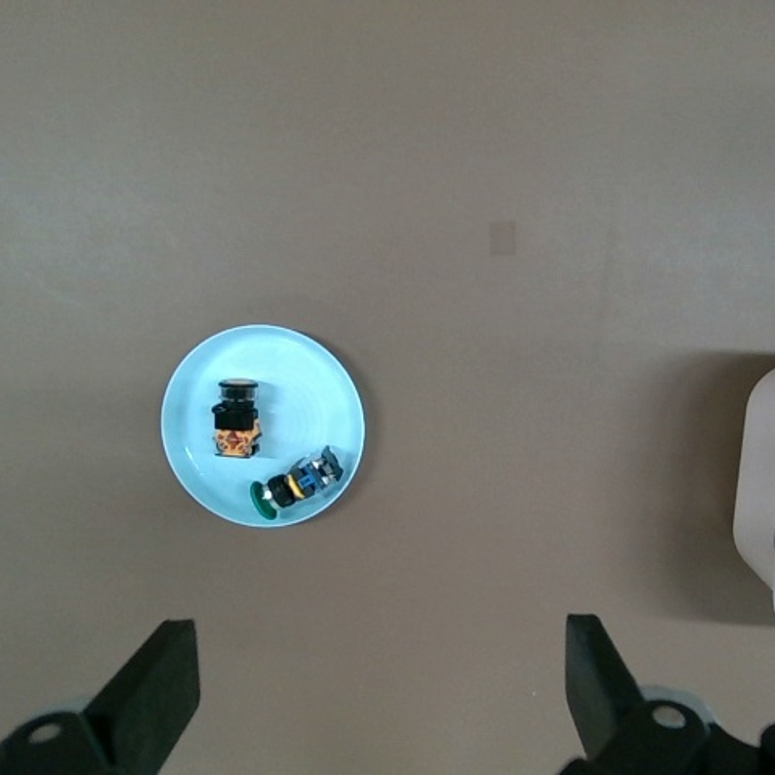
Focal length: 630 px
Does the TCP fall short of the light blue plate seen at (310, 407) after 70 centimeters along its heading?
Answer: nope
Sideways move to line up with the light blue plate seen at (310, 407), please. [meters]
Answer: 0.094 meters left
